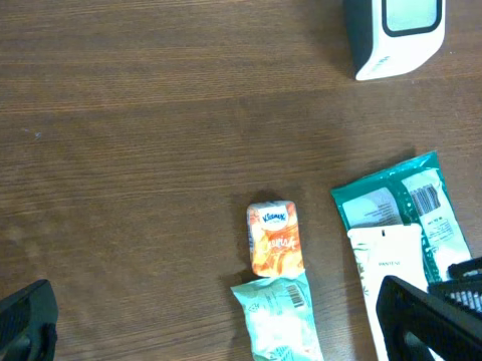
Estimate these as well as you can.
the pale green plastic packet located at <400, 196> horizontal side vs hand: right
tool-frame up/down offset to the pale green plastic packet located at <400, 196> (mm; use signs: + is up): -113
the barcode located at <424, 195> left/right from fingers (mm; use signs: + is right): 246
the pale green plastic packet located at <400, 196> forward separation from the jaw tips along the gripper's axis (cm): 27
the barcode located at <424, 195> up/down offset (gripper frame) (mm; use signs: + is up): -113
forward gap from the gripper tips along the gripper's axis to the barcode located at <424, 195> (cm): 27
